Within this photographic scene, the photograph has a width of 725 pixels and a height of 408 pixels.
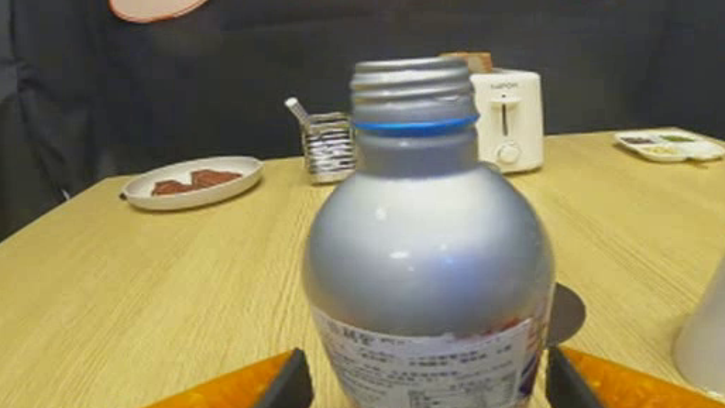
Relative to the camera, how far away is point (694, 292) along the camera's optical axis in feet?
0.74

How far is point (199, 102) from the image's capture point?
76.7cm

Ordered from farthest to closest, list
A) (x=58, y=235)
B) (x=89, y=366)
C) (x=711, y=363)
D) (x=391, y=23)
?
(x=391, y=23) → (x=58, y=235) → (x=89, y=366) → (x=711, y=363)

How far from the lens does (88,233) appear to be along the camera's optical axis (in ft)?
1.62

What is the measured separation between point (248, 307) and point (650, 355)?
9.53 inches

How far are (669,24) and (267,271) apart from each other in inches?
33.04

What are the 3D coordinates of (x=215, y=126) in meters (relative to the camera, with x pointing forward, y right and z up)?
(0.783, -0.264, 0.156)

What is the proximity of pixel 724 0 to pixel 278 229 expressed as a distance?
960mm

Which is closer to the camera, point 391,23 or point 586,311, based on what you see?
point 586,311

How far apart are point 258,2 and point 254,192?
388mm

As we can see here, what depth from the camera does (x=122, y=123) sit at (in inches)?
30.99

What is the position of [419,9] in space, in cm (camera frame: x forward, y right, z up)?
(69.0, 8.7, 36.5)

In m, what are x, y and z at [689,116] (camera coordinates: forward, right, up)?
(0.721, 0.629, 0.197)

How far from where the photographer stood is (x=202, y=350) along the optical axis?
9.71 inches

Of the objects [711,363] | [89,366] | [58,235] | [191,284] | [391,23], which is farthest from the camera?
[391,23]

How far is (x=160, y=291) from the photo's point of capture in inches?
12.93

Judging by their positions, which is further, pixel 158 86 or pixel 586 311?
pixel 158 86

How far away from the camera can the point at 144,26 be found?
715 mm

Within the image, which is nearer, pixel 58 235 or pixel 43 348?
pixel 43 348

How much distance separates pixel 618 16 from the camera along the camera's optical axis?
26.19 inches

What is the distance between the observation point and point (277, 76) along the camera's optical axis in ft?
2.45

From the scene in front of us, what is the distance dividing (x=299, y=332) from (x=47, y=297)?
25.2cm

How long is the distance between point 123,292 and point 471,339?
32.0 cm
